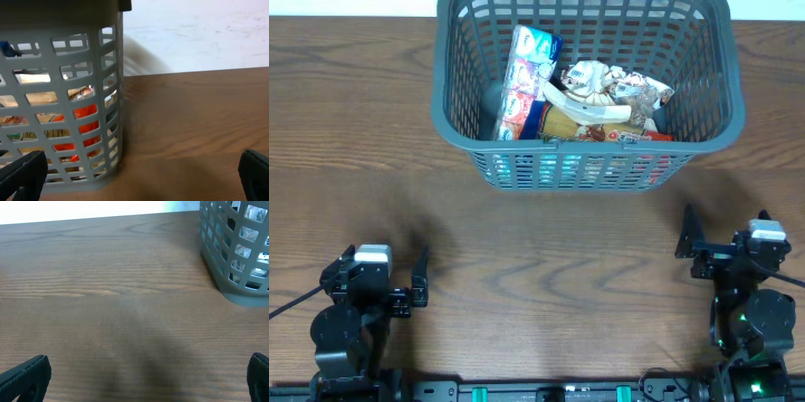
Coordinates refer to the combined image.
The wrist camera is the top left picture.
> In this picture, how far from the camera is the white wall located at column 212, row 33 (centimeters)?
55 cm
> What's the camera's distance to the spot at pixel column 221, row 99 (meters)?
0.47 m
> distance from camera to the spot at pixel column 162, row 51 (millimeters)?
582 mm
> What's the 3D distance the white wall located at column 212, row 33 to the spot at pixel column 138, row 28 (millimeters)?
232 mm
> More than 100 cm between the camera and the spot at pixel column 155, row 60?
No
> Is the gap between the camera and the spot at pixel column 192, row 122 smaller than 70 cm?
Yes
